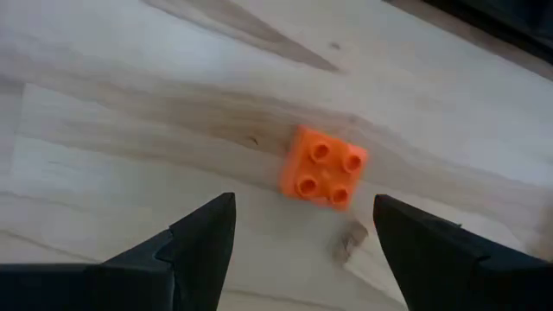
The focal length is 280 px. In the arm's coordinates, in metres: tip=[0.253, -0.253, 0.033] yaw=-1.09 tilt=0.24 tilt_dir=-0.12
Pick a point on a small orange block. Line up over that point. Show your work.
Small orange block: pixel (324, 168)
Spot straight below the gripper: (298, 188)
Gap right in the image ≈ 0.011 m
Gap up in the image ≈ 0.009 m
Image right, in the arm's axes = (cos(yaw), sin(yaw)) = (cos(-1.09), sin(-1.09)) = (0.462, -0.887)
Image up, in the arm's axes = (-sin(yaw), cos(yaw)) = (0.887, 0.462)
Move = gap right · image right + gap up · image up = 0.011 · (0.462, -0.887) + 0.009 · (0.887, 0.462) = (0.013, -0.006) m
Goal = tip + move = (0.253, -0.253) + (0.013, -0.006) = (0.266, -0.259) m
Length of the move = √(0.013² + (-0.006)²) = 0.014 m
Lined up to begin with (within 0.02 m)? 0.014 < 0.02, so yes
